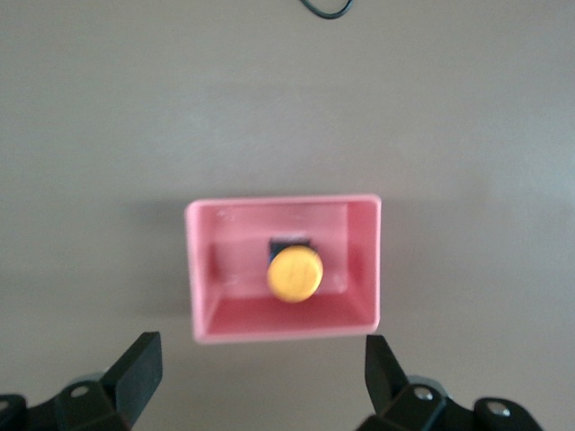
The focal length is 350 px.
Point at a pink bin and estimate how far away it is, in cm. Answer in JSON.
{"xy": [236, 307], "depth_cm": 31.9}
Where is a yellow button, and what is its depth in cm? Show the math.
Location: (296, 269)
Opposite edges: (295, 246), (295, 302)
Size in pixels = 302 − 246 = 56 px
Actual size ≈ 4.2 cm
Distance = focal length × actual size / size in pixels = 350 × 4.2 / 56 = 26.2 cm
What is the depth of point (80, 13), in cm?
29.3
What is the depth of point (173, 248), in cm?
32.7
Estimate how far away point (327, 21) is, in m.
0.311
